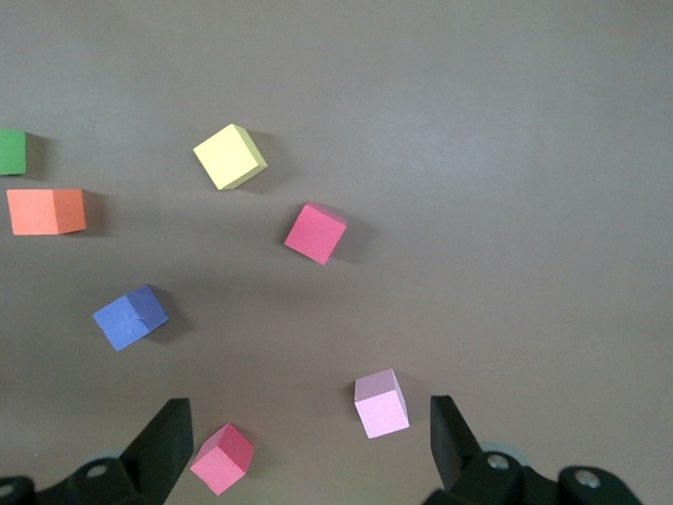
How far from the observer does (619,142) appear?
53.1 cm

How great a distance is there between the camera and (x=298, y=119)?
1.802 feet

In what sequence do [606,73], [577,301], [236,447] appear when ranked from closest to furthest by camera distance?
[606,73] → [577,301] → [236,447]

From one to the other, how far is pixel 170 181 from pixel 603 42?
0.600 metres

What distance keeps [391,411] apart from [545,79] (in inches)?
19.03

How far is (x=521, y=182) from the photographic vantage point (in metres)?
0.548

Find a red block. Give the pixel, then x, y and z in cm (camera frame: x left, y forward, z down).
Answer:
[222,459], at (16.9, 58.4, 29.6)

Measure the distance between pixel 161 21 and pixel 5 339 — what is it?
21.05 inches

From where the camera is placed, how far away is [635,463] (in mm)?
614

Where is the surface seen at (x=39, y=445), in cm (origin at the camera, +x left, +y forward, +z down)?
(49.1, 66.2, 31.4)

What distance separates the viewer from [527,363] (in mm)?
594

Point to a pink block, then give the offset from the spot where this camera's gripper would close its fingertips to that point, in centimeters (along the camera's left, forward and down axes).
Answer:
[381,404], offset (-6.8, 38.7, 14.4)

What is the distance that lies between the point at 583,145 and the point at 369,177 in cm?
28.5

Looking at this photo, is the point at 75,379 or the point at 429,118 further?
the point at 75,379

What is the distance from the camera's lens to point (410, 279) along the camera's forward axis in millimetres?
580

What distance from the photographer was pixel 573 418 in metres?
0.605

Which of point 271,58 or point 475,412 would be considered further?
point 475,412

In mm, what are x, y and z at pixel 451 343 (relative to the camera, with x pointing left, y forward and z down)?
(-165, 594, 131)

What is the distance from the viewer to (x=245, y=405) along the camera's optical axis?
24.83 inches
